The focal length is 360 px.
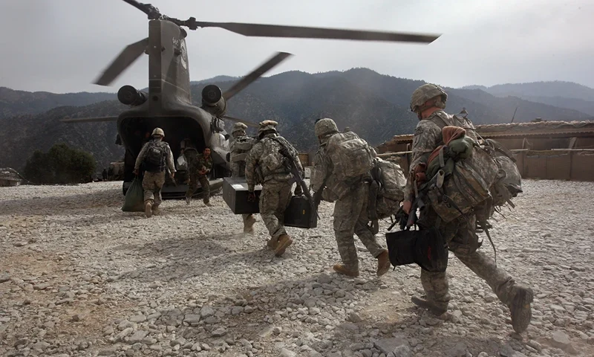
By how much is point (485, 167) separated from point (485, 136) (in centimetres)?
1426

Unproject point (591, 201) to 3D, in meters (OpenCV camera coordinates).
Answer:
(6.17, 0.49, 7.54)

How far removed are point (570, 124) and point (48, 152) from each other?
117ft

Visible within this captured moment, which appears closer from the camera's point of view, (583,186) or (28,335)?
(28,335)

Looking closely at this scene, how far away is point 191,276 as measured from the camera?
376 centimetres

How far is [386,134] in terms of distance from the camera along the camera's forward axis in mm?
57625

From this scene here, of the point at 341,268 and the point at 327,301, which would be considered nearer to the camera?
the point at 327,301

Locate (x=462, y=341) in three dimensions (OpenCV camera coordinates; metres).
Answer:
(1.11, 1.09, 2.41)

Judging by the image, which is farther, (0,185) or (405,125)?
(405,125)

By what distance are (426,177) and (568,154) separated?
1228 centimetres

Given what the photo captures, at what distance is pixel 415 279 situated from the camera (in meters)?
3.62

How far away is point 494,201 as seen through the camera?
8.79 ft

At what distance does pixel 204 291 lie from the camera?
11.0ft

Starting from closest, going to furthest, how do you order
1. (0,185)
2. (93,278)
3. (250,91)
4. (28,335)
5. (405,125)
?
1. (28,335)
2. (93,278)
3. (0,185)
4. (405,125)
5. (250,91)

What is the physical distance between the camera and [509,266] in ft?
12.7

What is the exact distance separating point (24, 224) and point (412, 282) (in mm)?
6103

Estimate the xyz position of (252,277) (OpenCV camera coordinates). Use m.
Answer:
(-0.47, 1.03, 3.73)

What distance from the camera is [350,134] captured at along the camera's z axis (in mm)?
3775

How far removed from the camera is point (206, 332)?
8.59 feet

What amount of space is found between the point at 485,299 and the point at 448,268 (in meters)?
0.79

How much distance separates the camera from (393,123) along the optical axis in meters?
60.9

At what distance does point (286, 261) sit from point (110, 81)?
7272 mm

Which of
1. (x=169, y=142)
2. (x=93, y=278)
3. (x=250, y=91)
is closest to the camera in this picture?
(x=93, y=278)
